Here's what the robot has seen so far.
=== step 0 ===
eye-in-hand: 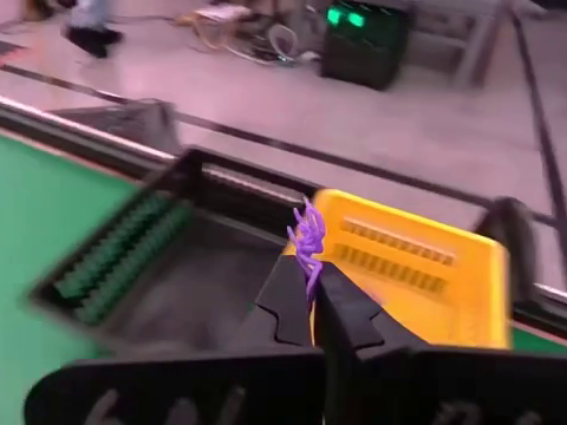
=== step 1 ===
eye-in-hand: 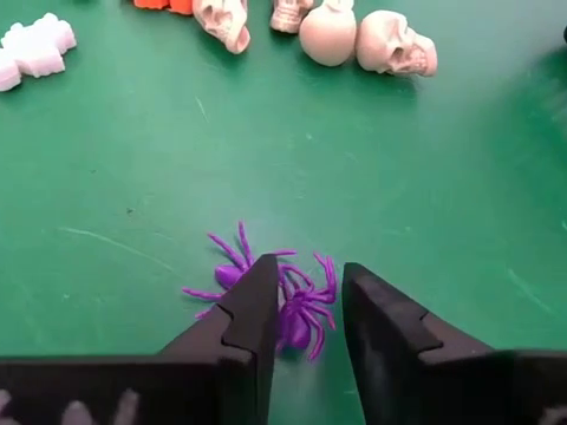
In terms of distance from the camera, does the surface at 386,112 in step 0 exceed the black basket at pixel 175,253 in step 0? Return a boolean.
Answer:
True
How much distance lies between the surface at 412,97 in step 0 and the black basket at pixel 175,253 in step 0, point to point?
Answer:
~2353 mm
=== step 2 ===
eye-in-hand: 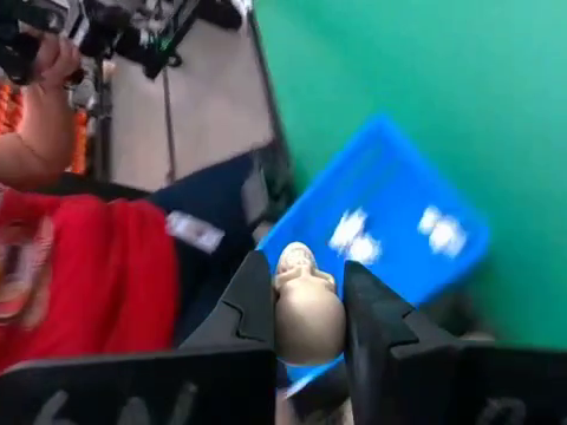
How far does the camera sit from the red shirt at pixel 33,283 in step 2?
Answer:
~551 mm
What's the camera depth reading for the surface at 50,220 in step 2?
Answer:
~608 mm
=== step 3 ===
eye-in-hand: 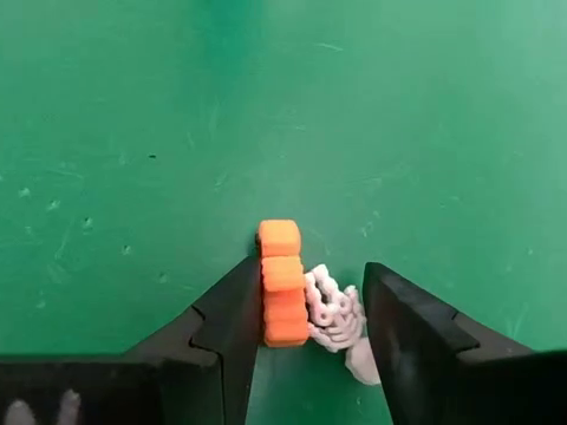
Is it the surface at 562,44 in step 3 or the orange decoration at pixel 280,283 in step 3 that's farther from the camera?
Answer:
The surface at 562,44 in step 3
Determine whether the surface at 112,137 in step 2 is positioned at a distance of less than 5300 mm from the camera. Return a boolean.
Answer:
True
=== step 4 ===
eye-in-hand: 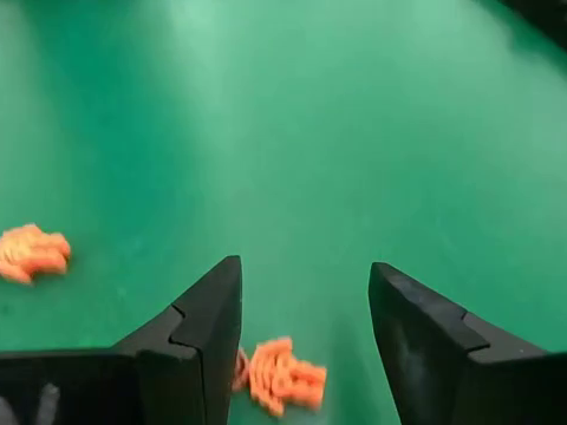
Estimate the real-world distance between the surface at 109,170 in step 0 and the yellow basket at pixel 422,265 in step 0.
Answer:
~270 mm
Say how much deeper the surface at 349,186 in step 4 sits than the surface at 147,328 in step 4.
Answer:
~93 mm
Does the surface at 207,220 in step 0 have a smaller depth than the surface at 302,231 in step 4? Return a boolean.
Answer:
False
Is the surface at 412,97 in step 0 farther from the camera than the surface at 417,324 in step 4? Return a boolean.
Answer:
True
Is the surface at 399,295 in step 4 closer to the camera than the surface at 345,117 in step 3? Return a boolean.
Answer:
True
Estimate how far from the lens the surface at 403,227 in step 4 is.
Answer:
~150 mm
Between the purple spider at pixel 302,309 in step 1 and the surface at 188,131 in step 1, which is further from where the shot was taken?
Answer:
The surface at 188,131 in step 1
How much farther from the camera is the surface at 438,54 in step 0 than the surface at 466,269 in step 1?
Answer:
2494 mm
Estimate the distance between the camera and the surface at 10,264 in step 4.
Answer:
~120 mm
